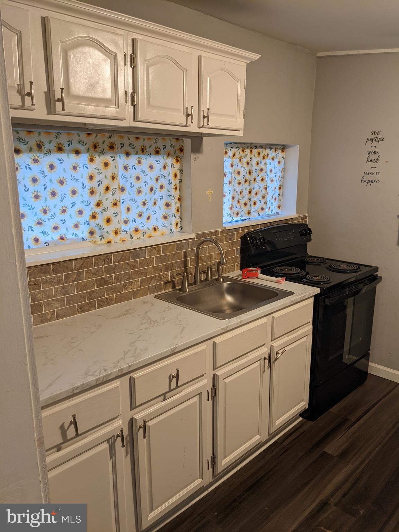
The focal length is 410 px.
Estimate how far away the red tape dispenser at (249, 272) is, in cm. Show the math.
Edge pixels: (241, 273), (260, 273)
Physical size ≈ 12.4 cm
Apparent size = 260 - 241 = 19 px
Depth = focal length * physical size / apparent size = 410 * 12.4 / 19 = 267.6 cm
